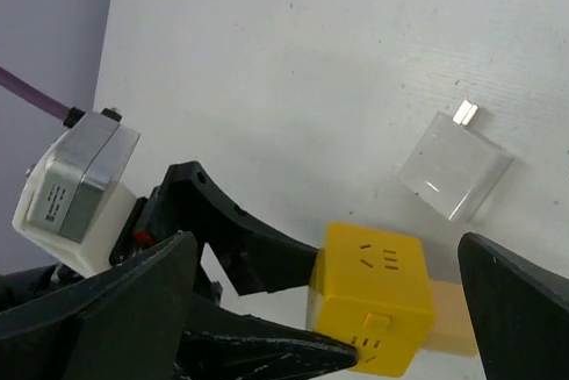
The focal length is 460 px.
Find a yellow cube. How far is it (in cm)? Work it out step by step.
Position in the image: (369, 287)
Edge pixels: (358, 371), (386, 231)
Span in pixels = √((386 − 358)² + (371 − 231)²) = 143 px
True span ≈ 7.9 cm
Depth = focal length × true span ÷ span in pixels = 460 × 7.9 ÷ 143 = 25.4 cm
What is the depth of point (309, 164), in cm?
41.2
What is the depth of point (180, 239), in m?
0.137
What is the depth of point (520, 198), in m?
0.301
